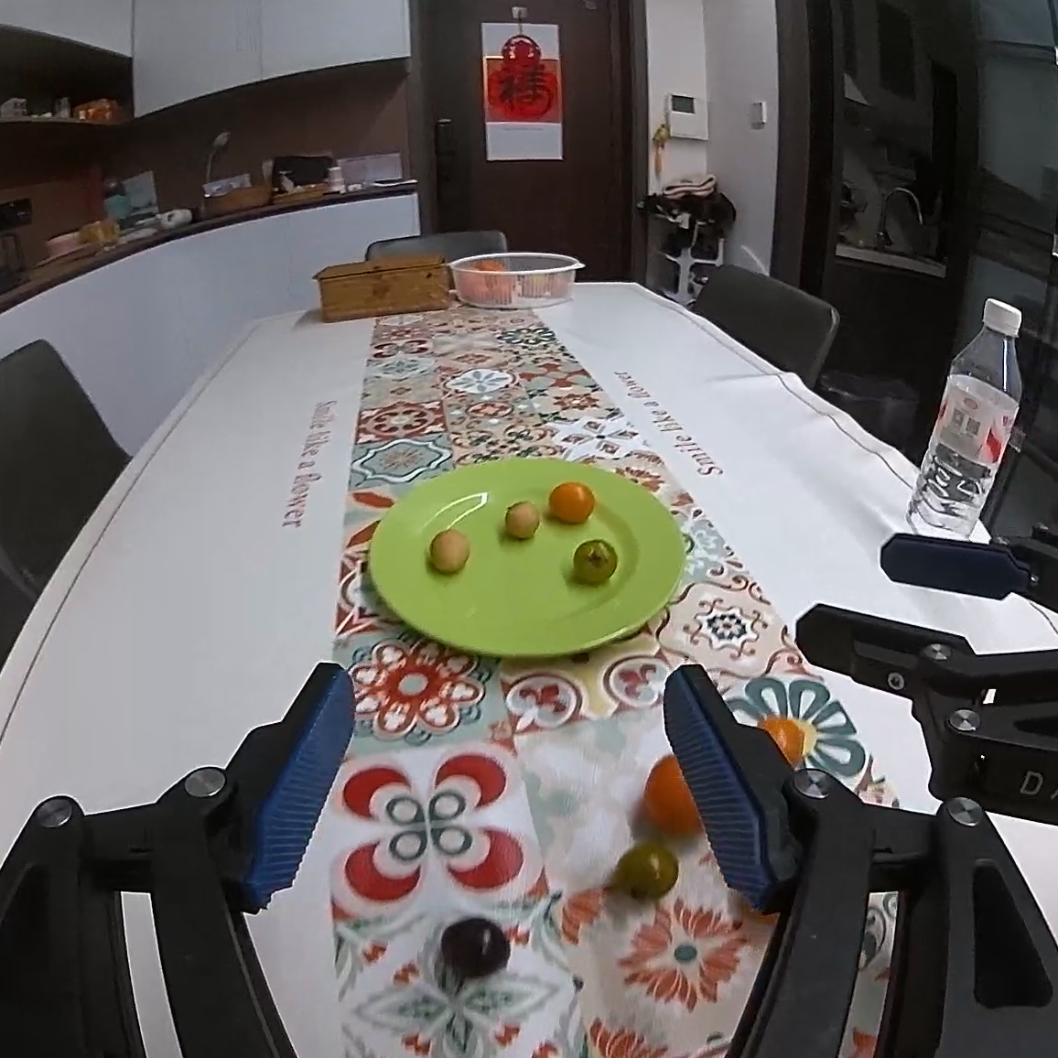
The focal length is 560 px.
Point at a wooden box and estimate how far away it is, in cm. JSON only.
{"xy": [383, 291], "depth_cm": 98.1}
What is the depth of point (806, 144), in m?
1.394
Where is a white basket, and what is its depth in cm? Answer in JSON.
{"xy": [515, 278], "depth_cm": 96.7}
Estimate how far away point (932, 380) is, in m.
1.192
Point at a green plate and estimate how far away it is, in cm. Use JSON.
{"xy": [478, 615], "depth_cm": 34.4}
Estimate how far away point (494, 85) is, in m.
1.808
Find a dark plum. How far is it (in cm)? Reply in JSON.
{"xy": [475, 947], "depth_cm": 17.3}
